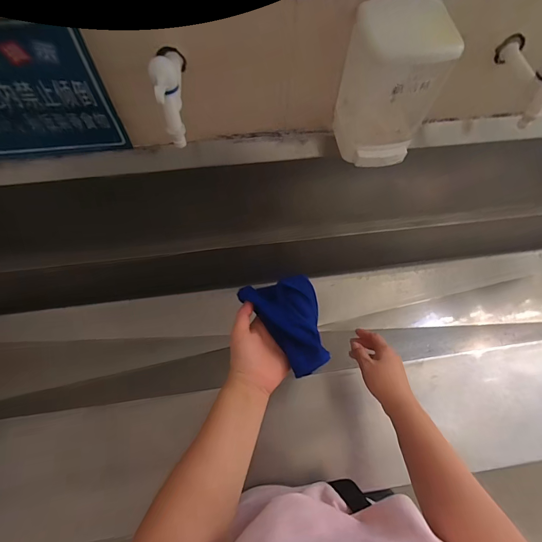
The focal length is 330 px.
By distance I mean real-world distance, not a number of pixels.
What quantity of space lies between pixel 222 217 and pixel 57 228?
0.344 metres

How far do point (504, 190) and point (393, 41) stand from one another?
2.180ft

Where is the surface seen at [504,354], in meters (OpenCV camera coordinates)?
(0.459, 0.164, 0.651)

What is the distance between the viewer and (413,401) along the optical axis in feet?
1.425

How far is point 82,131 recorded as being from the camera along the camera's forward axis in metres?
0.493

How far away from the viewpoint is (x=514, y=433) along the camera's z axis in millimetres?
597

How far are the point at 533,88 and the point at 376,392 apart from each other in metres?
0.473

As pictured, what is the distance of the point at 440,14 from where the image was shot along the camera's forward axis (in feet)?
1.337

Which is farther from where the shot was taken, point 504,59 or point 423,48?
point 504,59

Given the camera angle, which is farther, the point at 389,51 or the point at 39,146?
the point at 39,146

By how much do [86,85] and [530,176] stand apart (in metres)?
0.990

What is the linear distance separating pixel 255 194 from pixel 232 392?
503 mm

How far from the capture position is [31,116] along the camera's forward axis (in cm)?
46.6

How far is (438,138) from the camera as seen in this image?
2.153 ft

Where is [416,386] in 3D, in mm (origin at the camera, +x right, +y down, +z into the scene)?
(277, 220, 630)

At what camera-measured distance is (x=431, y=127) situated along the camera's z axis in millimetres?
671

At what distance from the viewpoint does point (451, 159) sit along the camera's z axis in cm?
86.5

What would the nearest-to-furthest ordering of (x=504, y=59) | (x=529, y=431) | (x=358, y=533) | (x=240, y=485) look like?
(x=358, y=533) < (x=240, y=485) < (x=504, y=59) < (x=529, y=431)

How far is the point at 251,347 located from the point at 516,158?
84.6cm

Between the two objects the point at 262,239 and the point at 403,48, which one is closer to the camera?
the point at 403,48

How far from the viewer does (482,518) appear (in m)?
0.344

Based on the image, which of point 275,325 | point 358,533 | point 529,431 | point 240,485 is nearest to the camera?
point 358,533

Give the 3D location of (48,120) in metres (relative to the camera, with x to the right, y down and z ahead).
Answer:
(-0.318, -0.216, 0.473)
